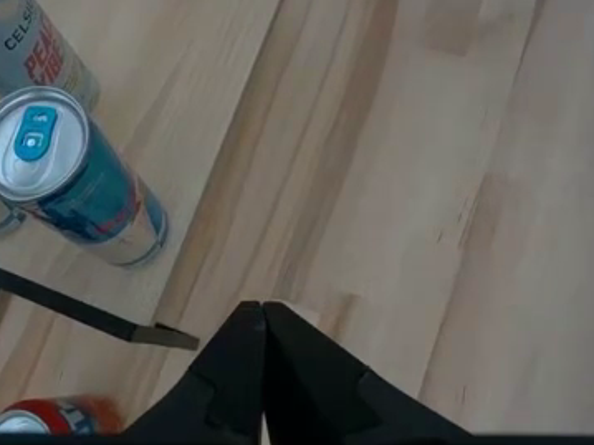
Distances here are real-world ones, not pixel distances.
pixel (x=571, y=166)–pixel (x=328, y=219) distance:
21 cm
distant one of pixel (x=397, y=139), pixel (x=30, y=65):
Pixel (x=397, y=139)
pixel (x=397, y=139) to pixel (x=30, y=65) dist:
32 cm
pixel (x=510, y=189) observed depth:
49 cm
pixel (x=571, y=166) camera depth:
49 cm
